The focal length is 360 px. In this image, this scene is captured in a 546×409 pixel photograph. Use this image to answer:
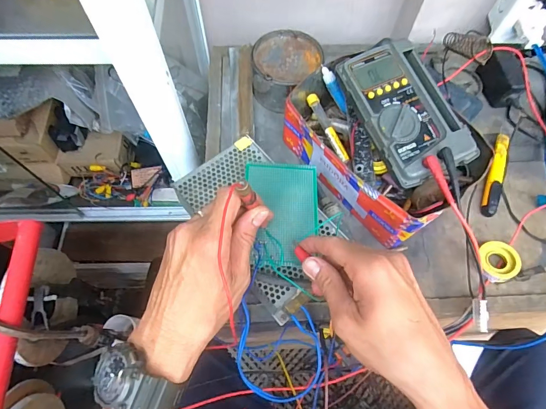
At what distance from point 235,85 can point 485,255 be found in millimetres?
421

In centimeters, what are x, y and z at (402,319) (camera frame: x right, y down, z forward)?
(9.5, 8.4, 26.2)

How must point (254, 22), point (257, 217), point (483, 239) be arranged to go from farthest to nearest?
point (254, 22), point (483, 239), point (257, 217)

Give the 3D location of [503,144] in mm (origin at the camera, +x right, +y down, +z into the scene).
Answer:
(320, -83, 496)

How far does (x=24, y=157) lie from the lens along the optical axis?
72.1 centimetres

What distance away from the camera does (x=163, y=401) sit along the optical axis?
272mm

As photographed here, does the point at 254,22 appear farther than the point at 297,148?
Yes

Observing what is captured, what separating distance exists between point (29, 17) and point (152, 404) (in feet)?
1.330

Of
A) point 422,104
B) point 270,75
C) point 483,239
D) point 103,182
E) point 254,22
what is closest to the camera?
point 422,104

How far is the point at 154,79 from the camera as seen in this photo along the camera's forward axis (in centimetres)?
38.2

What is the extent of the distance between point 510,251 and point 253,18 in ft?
1.846

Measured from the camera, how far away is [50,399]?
444 millimetres

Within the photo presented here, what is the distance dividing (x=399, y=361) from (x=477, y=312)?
0.620 ft

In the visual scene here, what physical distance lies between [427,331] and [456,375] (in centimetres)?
3.5

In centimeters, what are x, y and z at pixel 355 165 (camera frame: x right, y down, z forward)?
(10.2, -4.8, 44.3)

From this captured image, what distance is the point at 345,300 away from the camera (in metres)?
0.293

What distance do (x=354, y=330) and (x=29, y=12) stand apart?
0.456 metres

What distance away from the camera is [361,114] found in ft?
1.377

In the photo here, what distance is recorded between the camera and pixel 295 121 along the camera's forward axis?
447 mm

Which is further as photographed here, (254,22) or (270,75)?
(254,22)

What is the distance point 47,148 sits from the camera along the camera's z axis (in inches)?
28.59

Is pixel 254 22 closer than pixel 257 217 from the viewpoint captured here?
No

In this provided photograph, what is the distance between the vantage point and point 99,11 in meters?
0.303
